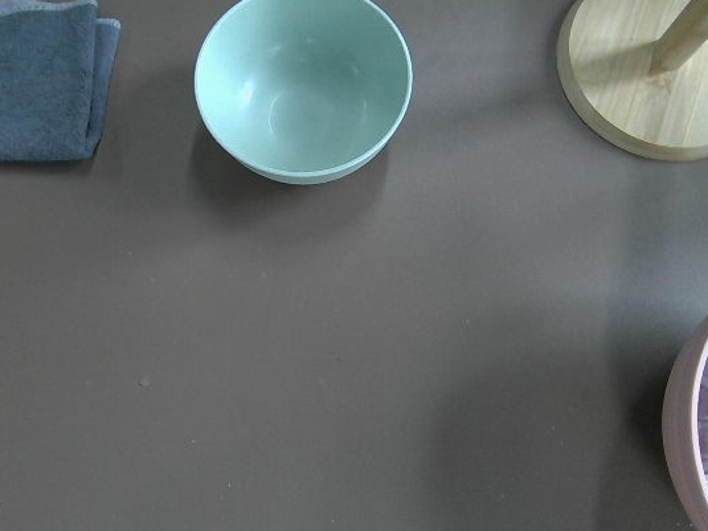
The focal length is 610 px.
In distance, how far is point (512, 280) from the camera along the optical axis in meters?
0.406

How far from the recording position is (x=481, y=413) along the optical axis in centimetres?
38.3

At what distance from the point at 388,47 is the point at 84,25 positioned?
22.3cm

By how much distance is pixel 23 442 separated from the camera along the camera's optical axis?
1.230 feet

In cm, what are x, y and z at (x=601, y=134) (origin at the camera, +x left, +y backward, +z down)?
(-17.1, -43.0, -9.0)

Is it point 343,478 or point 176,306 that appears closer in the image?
point 343,478

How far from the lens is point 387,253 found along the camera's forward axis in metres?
0.409

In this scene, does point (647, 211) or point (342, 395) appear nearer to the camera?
point (342, 395)

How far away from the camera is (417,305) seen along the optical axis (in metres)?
0.400

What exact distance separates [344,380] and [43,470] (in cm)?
19.5

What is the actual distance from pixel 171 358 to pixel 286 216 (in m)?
0.120

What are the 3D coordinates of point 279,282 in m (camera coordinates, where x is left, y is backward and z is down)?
(0.049, -0.403, 0.011)

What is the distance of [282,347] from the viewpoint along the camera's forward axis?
392 mm

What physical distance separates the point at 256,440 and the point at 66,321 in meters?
0.147

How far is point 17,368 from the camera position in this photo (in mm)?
386

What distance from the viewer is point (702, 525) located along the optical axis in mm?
296

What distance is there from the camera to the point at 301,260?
0.407 m

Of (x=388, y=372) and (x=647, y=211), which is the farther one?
(x=647, y=211)

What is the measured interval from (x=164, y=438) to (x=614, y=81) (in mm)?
383

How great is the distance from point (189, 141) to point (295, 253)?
112 mm

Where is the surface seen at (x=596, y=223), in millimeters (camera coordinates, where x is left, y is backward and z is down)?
(-162, -416, -28)
